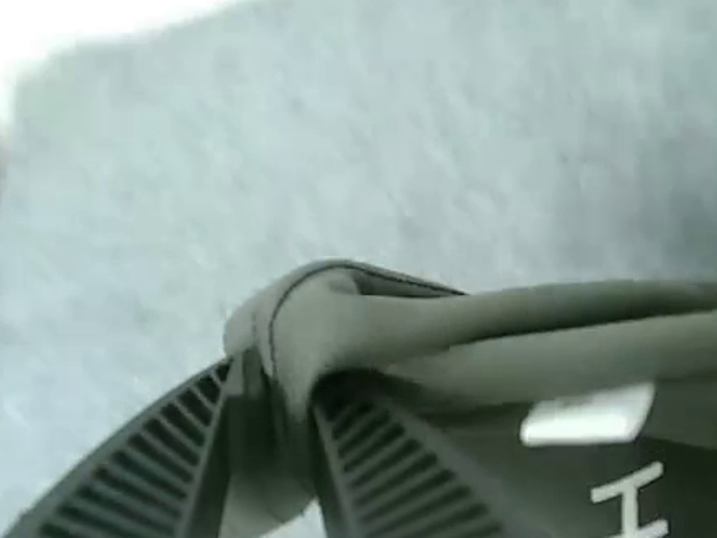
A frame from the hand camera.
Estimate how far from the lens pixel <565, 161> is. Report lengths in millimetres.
Looks like 343 mm.
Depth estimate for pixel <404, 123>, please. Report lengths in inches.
Looks like 15.0 in.
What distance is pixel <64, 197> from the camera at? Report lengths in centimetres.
Maybe 46.6 cm.
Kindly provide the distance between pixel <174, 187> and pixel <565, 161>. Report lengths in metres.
That's roughly 0.222 m.
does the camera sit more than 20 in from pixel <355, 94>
no
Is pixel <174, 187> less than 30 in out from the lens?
yes
